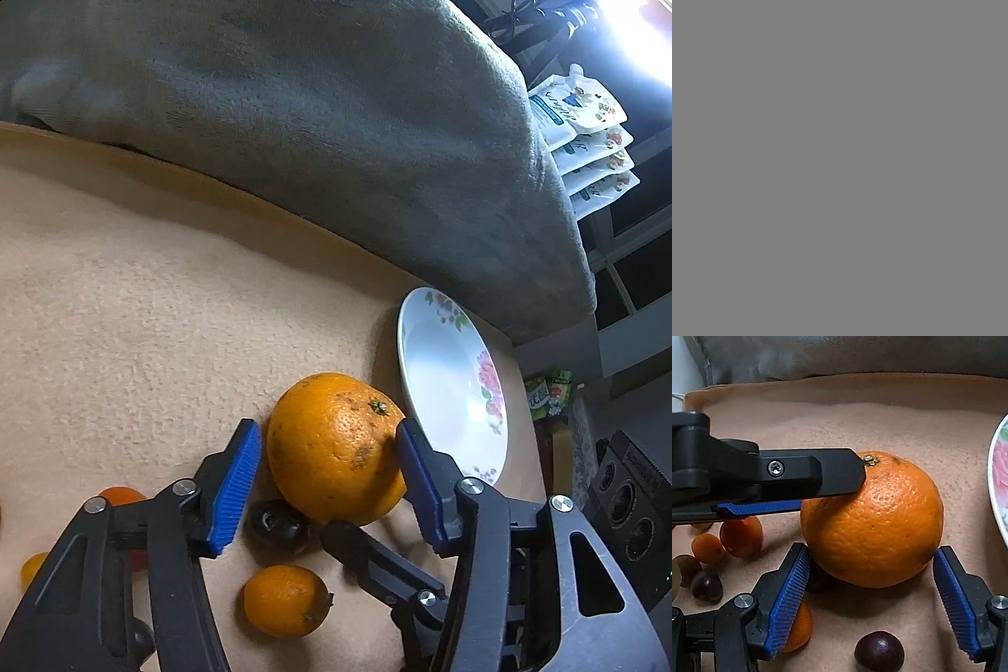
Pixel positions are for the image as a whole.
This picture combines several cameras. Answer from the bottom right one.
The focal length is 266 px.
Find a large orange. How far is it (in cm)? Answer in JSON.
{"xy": [874, 519], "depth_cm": 10.3}
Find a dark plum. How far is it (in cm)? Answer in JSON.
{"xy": [879, 657], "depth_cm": 9.7}
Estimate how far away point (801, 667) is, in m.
0.114
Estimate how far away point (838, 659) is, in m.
0.114
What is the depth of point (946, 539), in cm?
14.3
